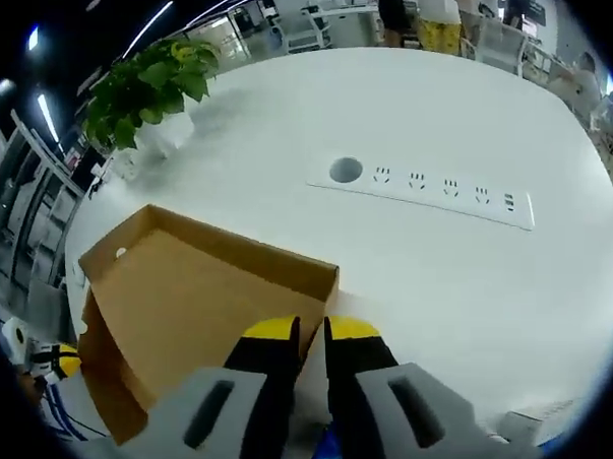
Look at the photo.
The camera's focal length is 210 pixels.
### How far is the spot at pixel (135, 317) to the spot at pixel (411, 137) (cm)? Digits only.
41.8

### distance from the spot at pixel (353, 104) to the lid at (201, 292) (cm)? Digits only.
36.6

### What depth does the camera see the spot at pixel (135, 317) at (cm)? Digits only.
17.2

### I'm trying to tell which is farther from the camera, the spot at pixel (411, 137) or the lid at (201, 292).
spot at pixel (411, 137)

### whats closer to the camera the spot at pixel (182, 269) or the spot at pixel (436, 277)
spot at pixel (436, 277)

